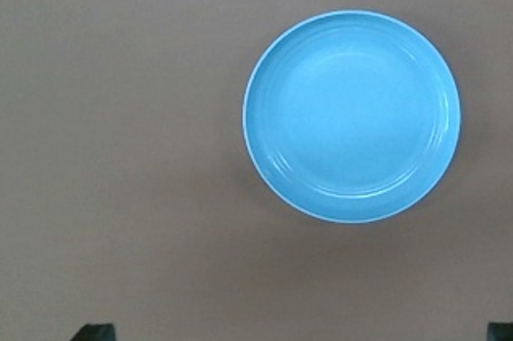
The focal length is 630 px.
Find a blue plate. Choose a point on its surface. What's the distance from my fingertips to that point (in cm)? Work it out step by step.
Where the fingertips would meet: at (303, 338), depth ~ 16.4 cm
Blue plate: at (350, 97), depth ~ 58.4 cm
Ahead = object depth - fingertip depth = 58.4 - 16.4 = 42.0 cm
Right of the fingertips ~ 1.7 cm
Down from the fingertips ~ -6.5 cm
Distance = sqrt(ahead**2 + right**2 + down**2) = sqrt(42.0**2 + 1.7**2 + (-6.5)**2) = 42.5 cm
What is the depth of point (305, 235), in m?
0.610
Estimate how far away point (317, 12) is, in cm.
57.7
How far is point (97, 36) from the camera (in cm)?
57.9
